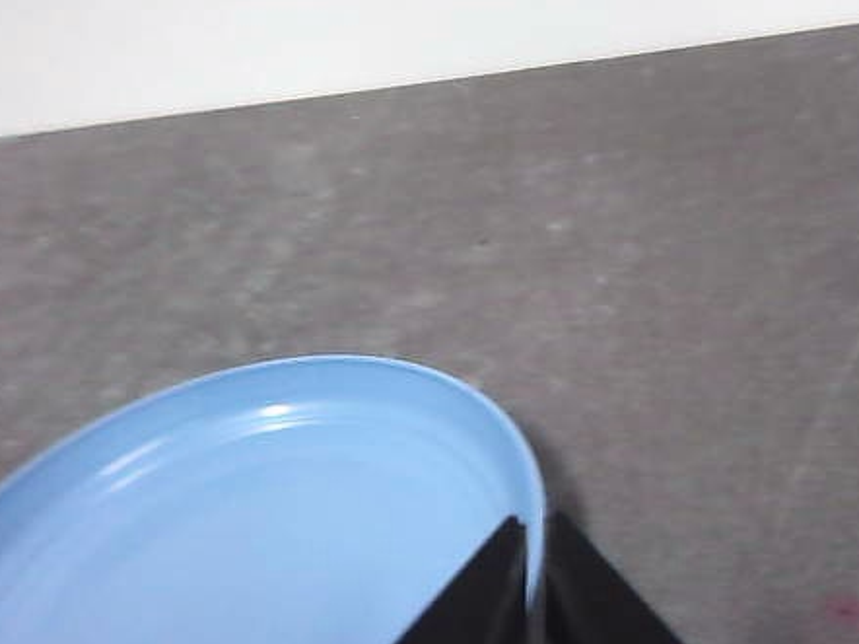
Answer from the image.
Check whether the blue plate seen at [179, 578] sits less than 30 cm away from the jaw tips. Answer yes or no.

yes

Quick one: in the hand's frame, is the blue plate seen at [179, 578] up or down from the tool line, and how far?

down 10.0 cm

